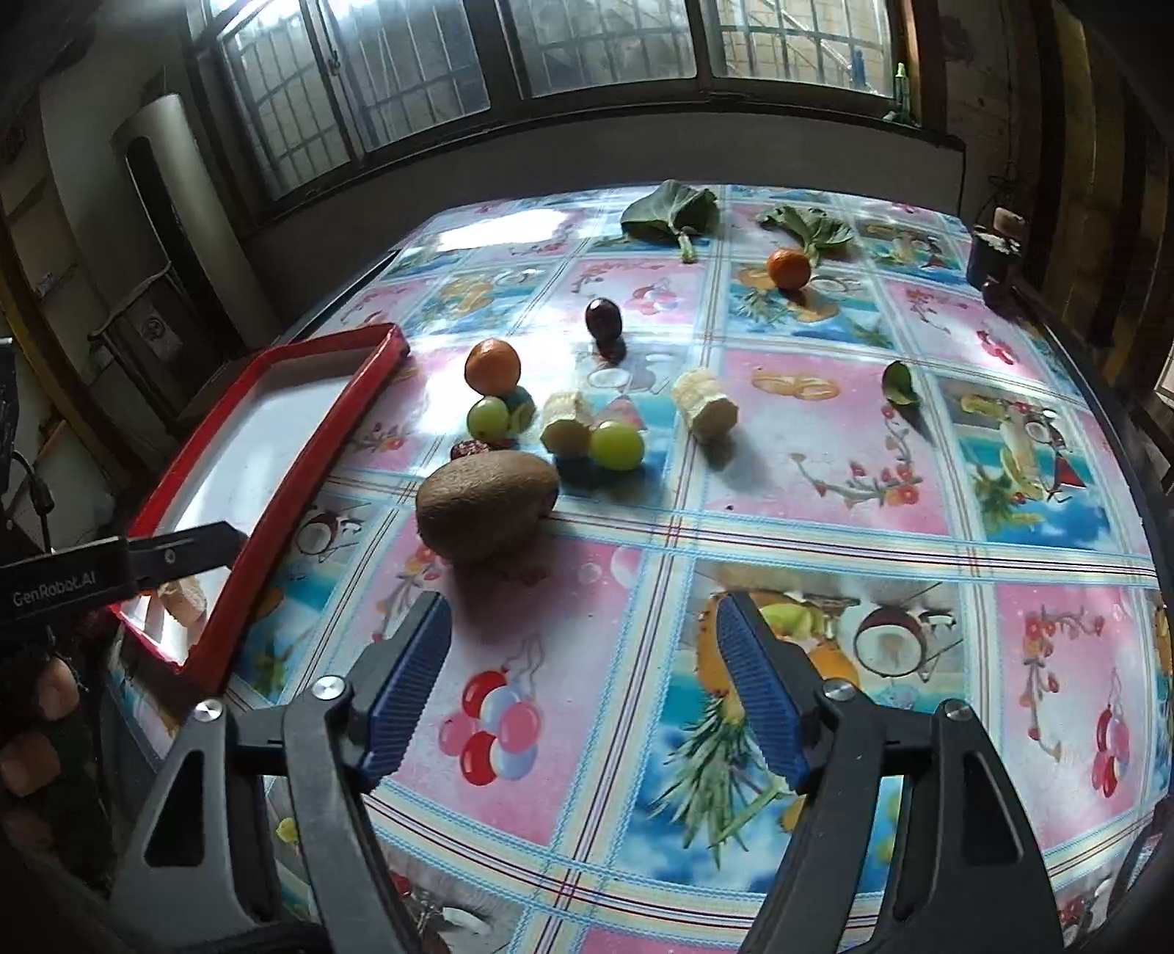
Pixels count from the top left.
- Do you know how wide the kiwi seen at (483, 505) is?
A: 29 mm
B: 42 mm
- B
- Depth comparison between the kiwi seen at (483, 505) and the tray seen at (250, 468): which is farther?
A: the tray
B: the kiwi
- A
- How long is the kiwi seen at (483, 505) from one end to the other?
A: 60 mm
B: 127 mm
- A
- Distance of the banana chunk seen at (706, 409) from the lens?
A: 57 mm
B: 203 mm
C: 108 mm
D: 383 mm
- B
